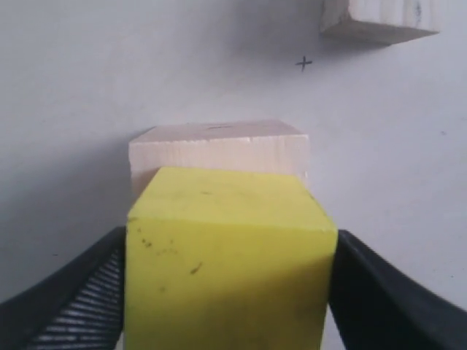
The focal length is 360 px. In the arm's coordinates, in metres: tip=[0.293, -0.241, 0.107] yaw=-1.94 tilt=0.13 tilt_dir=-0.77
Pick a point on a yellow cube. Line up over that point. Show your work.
Yellow cube: at (230, 249)
Going straight down, the gripper lands at: (237, 254)
Gap right in the image ≈ -0.003 m
Gap up in the image ≈ 0.010 m
Image right, in the arm's axes = (cos(yaw), sin(yaw)) = (cos(-1.94), sin(-1.94)) = (-0.361, -0.933)
Image up, in the arm's axes = (-sin(yaw), cos(yaw)) = (0.933, -0.361)
Move = gap right × image right + gap up × image up = -0.003 × (-0.361, -0.933) + 0.010 × (0.933, -0.361) = (0.010, -0.001) m
Target = tip + move = (0.293, -0.241) + (0.010, -0.001) = (0.303, -0.242) m
Distance to move = √(0.010² + (-0.001)²) = 0.010 m
Lined up before the move (within 0.02 m)? 0.010 < 0.02, so yes
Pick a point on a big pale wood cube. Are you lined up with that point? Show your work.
Big pale wood cube: at (263, 146)
Going straight down, the gripper lands at: (237, 254)
Gap right in the image ≈ 0.014 m
Gap up in the image ≈ 0.027 m
Image right, in the arm's axes = (cos(yaw), sin(yaw)) = (cos(-1.94), sin(-1.94)) = (-0.361, -0.933)
Image up, in the arm's axes = (-sin(yaw), cos(yaw)) = (0.933, -0.361)
Move = gap right × image right + gap up × image up = 0.014 × (-0.361, -0.933) + 0.027 × (0.933, -0.361) = (0.020, -0.023) m
Target = tip + move = (0.293, -0.241) + (0.020, -0.023) = (0.313, -0.264) m
Distance to move = √(0.020² + (-0.023)²) = 0.030 m
Lined up (within 0.02 m)? 0.030 ≥ 0.02, so no
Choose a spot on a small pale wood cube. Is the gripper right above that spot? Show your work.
Small pale wood cube: at (388, 22)
Going straight down, the gripper lands at: (237, 254)
Gap right in the image ≈ 0.078 m
Gap up in the image ≈ 0.083 m
Image right, in the arm's axes = (cos(yaw), sin(yaw)) = (cos(-1.94), sin(-1.94)) = (-0.361, -0.933)
Image up, in the arm's axes = (-sin(yaw), cos(yaw)) = (0.933, -0.361)
Move = gap right × image right + gap up × image up = 0.078 × (-0.361, -0.933) + 0.083 × (0.933, -0.361) = (0.049, -0.103) m
Target = tip + move = (0.293, -0.241) + (0.049, -0.103) = (0.342, -0.344) m
Distance to move = √(0.049² + (-0.103)²) = 0.114 m
Lined up (within 0.02 m)? 0.114 ≥ 0.02, so no
